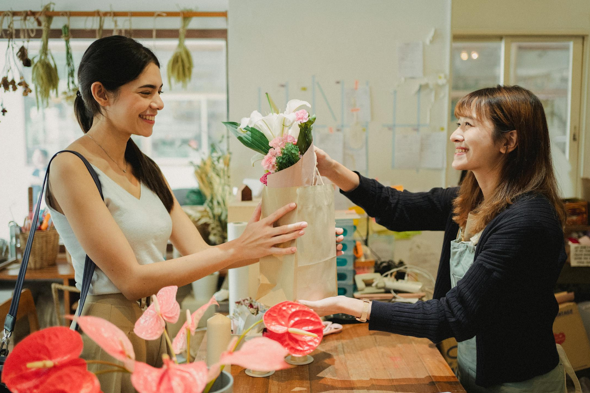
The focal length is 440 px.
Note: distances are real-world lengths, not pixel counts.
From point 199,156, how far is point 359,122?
195cm

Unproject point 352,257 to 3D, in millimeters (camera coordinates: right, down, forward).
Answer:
(288, 305, 2227)

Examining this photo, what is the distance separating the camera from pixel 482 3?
3.47 metres

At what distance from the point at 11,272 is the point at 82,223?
2.42 meters

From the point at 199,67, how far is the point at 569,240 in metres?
3.32

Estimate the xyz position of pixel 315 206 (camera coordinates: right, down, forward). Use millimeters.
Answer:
(57, 27, 1231)

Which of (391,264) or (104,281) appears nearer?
(104,281)

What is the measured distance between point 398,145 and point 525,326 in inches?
71.0

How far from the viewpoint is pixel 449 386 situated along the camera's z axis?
129 cm

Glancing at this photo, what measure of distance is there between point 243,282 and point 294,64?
1.58 metres

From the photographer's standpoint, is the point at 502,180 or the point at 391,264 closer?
the point at 502,180

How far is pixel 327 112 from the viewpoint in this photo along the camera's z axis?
2.96 metres

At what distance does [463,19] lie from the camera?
3.48 meters

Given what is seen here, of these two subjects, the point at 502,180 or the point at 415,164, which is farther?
the point at 415,164

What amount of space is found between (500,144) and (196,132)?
356cm

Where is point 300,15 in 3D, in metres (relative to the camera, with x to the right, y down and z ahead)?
(0.04, -1.17, 2.89)

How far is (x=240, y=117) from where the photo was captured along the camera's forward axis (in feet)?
9.51

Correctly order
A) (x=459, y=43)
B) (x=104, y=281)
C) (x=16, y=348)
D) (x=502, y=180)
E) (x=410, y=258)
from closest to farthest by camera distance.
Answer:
(x=16, y=348)
(x=104, y=281)
(x=502, y=180)
(x=410, y=258)
(x=459, y=43)

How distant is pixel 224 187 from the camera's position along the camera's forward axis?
121 inches

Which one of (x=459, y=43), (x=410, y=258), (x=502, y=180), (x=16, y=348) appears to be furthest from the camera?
(x=459, y=43)

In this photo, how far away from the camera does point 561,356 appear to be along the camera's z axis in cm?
156

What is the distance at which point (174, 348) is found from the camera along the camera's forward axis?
77cm

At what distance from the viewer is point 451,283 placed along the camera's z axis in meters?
1.64
